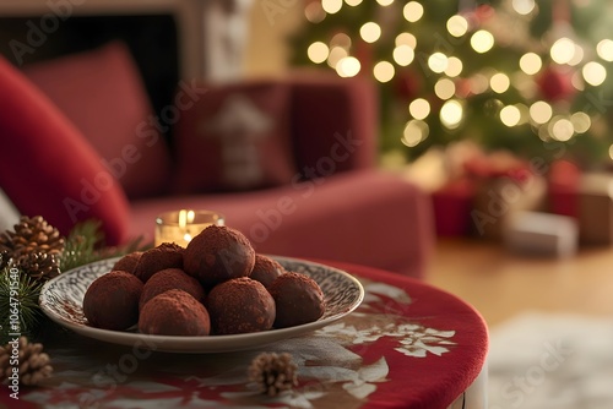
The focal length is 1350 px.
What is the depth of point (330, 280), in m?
0.857
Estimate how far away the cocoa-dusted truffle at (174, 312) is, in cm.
79.4
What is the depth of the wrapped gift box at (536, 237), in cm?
368.2
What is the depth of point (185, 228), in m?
0.953
